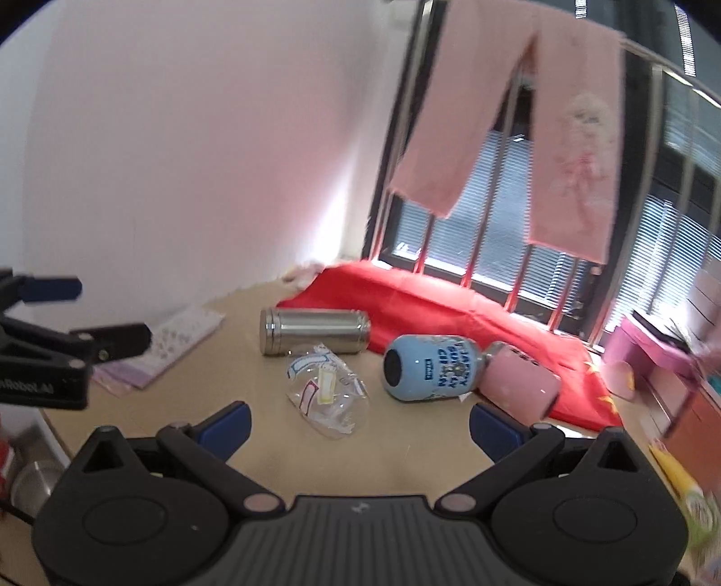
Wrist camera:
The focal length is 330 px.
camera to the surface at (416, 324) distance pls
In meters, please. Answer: 0.594
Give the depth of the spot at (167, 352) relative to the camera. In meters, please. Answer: 0.387
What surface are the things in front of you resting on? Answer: A beige tabletop.
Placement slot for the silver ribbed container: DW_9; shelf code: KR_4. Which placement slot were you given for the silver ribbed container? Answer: The placement slot for the silver ribbed container is DW_9.
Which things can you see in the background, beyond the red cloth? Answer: You can see hanging pink fabric, a metal railing and windows with blinds.
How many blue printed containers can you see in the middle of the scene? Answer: You can see one blue printed container.
